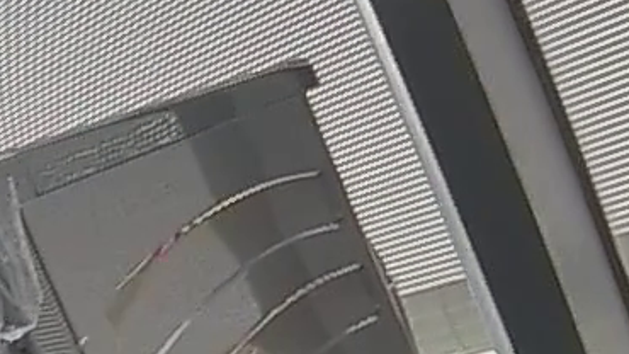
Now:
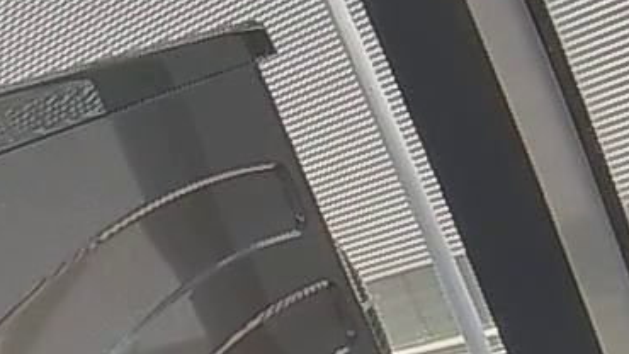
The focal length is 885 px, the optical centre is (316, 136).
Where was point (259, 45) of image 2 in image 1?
[306, 77]
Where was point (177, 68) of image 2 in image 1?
[241, 99]
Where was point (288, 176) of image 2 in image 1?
[329, 186]
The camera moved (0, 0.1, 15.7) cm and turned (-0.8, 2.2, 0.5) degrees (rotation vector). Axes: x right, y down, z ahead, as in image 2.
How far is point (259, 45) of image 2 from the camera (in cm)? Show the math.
In image 1: (306, 77)
Lens distortion: small
With the camera's turn undone = (306, 77) rotated by (0.8, -2.2, -0.5) degrees = (271, 65)
Shift in y = 65 − 45 = 20 px
Pixels from centre = 65 − 136 = -71 px
Depth = (focal length × move down − pixels from centre × move ahead) / shift = (885 × 0.1 − (-71) × 15.7) / 20 = (88.5 − (-1114.7)) / 20 = 1203.2 / 20 = 60.2 cm
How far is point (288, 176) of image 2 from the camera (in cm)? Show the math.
In image 1: (329, 186)
Lens distortion: small
With the camera's turn undone = (329, 186) rotated by (0.8, -2.2, -0.5) degrees = (295, 174)
Shift in x = 295 − 288 = 7 px, too small to triangulate
Depth by eye ≈ 58.3 cm
